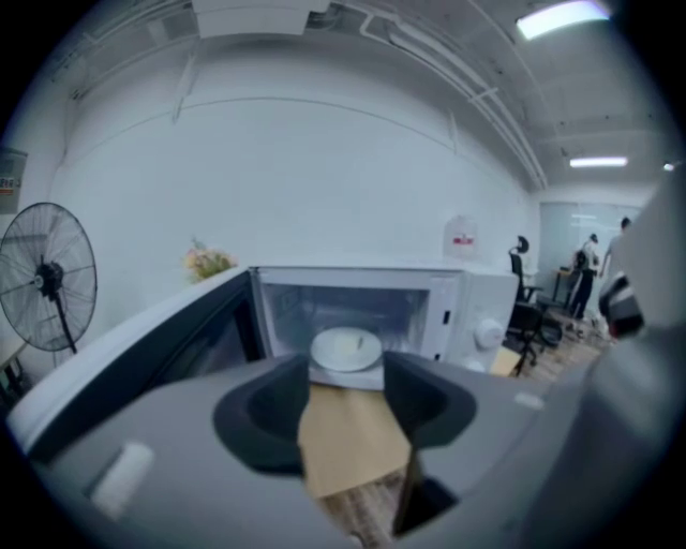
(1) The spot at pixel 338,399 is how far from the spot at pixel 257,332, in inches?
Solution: Around 7.7 in.
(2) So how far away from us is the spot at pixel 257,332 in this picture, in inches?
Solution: Depth: 10.6 in.
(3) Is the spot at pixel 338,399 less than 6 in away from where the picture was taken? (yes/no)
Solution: no
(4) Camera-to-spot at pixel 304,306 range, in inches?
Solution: Roughly 19.1 in.
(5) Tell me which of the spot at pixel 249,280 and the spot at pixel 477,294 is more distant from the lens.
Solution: I'd go with the spot at pixel 249,280.
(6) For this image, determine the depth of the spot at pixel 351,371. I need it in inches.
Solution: Somewhere near 10.9 in.
